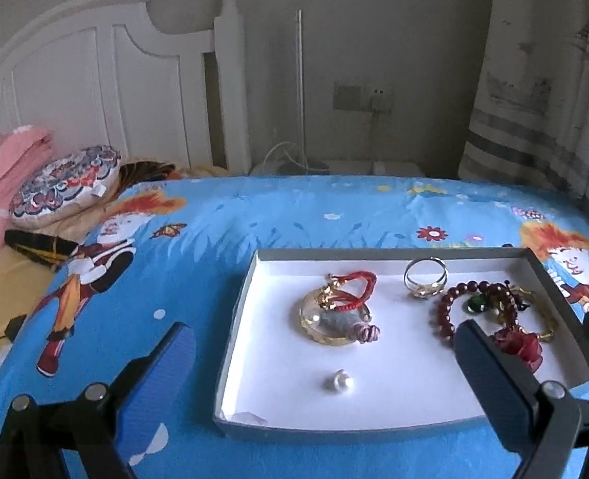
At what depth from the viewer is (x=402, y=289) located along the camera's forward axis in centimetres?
28.3

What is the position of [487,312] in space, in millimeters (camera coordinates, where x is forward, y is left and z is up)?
(247, -177, -68)

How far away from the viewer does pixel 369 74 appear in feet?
2.692

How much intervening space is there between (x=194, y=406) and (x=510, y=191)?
562 mm

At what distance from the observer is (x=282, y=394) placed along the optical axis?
208 mm

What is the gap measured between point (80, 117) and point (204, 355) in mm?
1121

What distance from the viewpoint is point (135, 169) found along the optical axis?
33.81 inches

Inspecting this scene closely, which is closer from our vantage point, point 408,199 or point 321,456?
point 321,456

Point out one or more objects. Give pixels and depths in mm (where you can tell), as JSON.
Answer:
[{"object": "shallow white tray", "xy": [393, 253], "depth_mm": 292}, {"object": "red cord", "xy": [357, 289]}, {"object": "striped curtain", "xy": [546, 79], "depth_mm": 465}, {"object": "white headboard", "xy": [122, 69], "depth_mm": 815}, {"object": "round patterned cushion", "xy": [65, 187], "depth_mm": 616}, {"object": "dark red bead bracelet", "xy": [444, 308]}]

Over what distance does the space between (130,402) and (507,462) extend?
0.227 metres

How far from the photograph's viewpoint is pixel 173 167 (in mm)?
880

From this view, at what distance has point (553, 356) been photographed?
0.193 m

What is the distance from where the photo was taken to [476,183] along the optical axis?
1.575 feet

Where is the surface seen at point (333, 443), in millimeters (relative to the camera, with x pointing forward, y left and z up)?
(170, -22, -131)

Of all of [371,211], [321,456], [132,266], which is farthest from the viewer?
[371,211]

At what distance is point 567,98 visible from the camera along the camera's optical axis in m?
0.414

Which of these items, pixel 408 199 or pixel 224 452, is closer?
pixel 224 452
